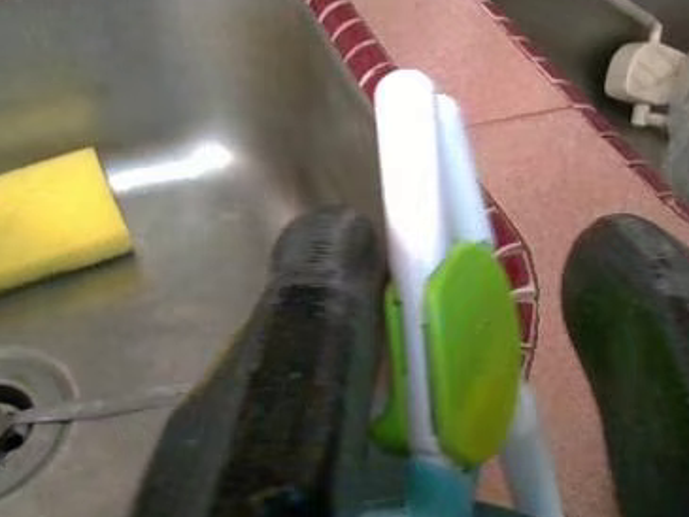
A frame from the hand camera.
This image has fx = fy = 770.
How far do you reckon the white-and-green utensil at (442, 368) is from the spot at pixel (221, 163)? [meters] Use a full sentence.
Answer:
In the real scene, the white-and-green utensil at (442, 368) and the spot at pixel (221, 163) are separated by 0.412 m, point to point.
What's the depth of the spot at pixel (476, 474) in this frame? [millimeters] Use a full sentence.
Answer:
The distance between the lens and the spot at pixel (476, 474) is 97 mm.
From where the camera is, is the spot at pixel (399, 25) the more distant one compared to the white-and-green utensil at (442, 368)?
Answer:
yes
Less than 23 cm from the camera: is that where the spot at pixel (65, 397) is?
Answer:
no
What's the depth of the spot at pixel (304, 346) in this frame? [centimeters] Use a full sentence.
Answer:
In camera coordinates, the spot at pixel (304, 346) has a depth of 7.5 cm.
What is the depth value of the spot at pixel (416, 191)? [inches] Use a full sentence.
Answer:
The distance between the lens and the spot at pixel (416, 191) is 3.6 in.
